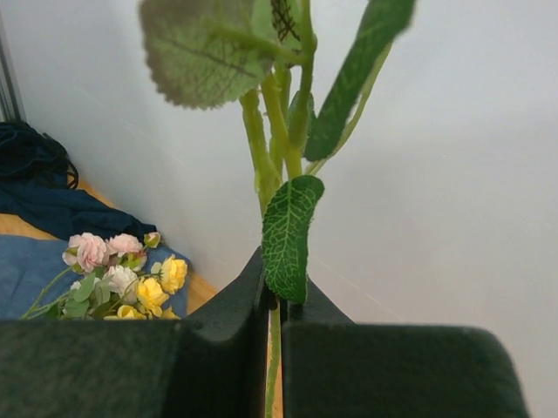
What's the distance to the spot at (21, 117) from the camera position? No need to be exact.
Looks like 82 cm.
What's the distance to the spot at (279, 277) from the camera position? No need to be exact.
Looks like 9 cm.
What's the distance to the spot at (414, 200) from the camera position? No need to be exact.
Looks like 39 cm.
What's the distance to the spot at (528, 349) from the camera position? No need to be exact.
Looks like 39 cm.
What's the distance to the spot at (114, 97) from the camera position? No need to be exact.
Looks like 60 cm.
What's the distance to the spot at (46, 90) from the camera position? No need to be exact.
Looks like 70 cm.
